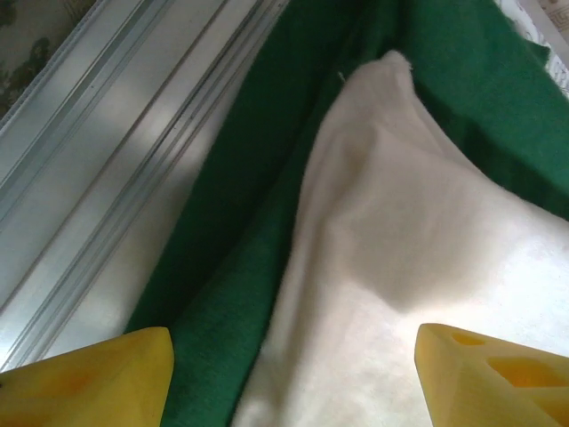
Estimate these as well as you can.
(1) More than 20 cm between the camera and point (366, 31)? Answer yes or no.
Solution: no
